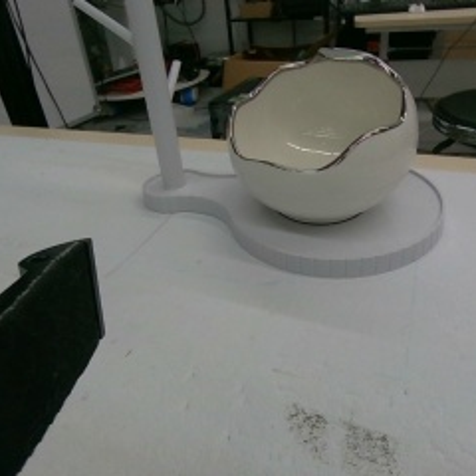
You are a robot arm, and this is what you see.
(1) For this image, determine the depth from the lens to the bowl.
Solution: 358 mm
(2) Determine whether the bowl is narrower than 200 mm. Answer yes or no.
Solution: Yes
